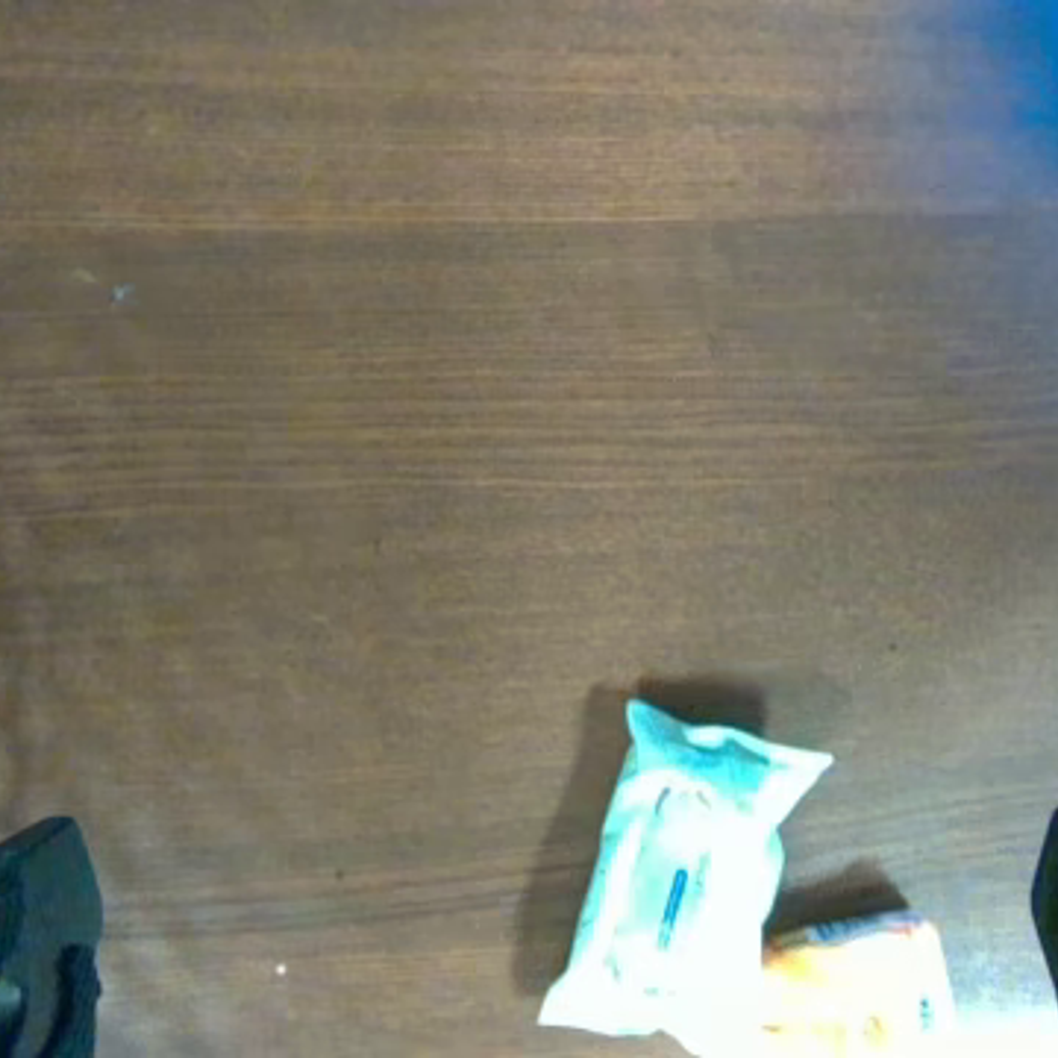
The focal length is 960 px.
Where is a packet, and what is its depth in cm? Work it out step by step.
Location: (709, 783)
Edges: (597, 864), (767, 912)
Span in the image = sqrt((767 - 597)**2 + (912 - 864)**2) = 177 px
True span ~ 6.5 cm
Distance = focal length * true span / span in the image = 960 * 6.5 / 177 = 35.3 cm
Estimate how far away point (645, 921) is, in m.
0.349
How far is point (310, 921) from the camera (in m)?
0.367
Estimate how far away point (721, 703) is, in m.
0.379
